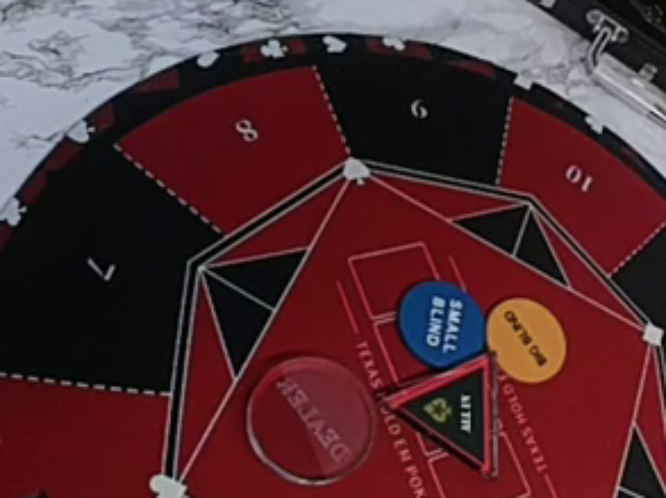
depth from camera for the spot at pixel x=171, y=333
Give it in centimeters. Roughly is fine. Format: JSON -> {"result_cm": 36}
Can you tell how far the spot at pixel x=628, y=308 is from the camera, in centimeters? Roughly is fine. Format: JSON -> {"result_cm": 44}
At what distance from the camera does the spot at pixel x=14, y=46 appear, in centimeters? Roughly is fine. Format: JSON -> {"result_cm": 41}
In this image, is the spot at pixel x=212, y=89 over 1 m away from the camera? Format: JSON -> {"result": false}
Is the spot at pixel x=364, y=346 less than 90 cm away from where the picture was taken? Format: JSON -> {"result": true}
